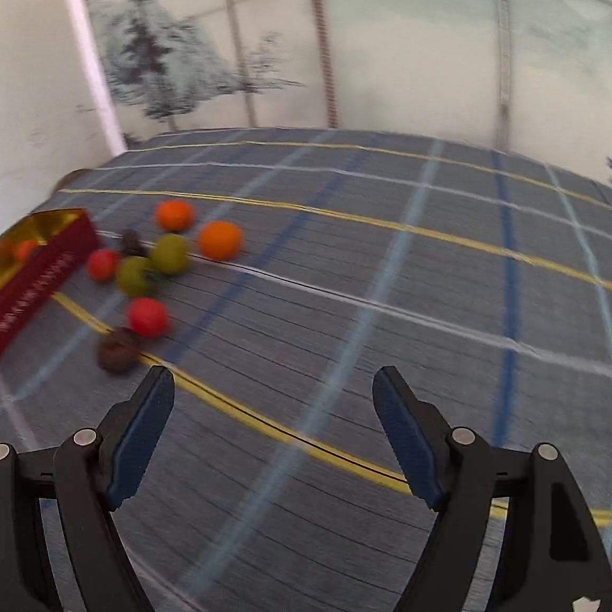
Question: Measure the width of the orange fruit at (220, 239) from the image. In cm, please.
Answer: 4.0

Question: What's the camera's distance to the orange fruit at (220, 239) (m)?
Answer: 0.275

